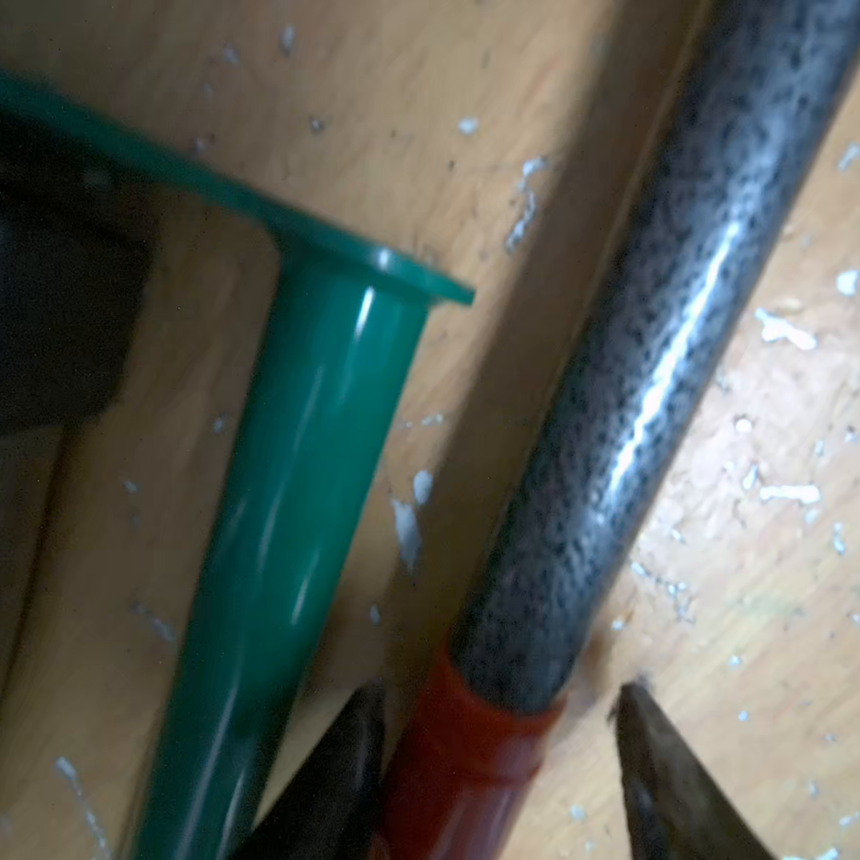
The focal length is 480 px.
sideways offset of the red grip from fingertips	left 0.3 centimeters
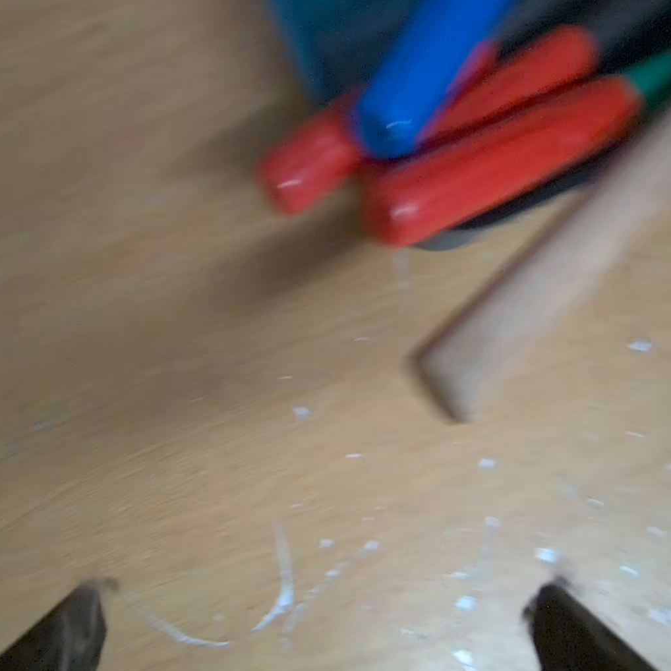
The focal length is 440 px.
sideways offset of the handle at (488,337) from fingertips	right 5.6 centimeters
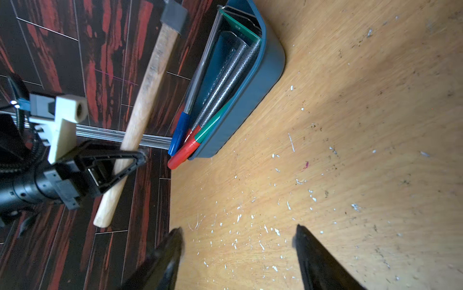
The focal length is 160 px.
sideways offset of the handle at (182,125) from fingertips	left 13.6 centimeters
